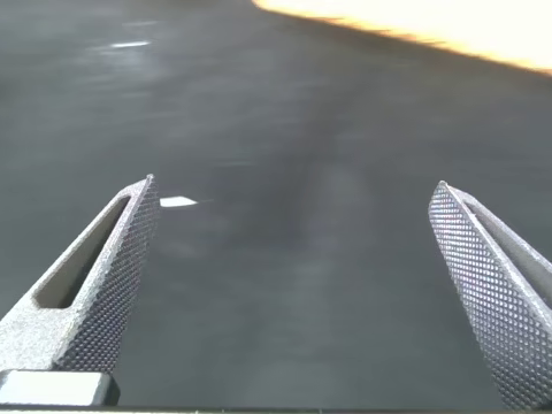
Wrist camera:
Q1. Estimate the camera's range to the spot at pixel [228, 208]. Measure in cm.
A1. 35.5 centimeters.

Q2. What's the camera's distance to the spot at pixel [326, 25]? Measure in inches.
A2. 17.0 inches.

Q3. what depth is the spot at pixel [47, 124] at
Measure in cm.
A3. 42.8 centimeters.

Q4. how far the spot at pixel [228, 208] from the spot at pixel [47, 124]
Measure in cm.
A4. 25.3 centimeters.

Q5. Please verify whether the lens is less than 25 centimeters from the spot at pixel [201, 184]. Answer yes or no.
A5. No.

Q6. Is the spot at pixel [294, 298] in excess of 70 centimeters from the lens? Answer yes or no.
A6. No.

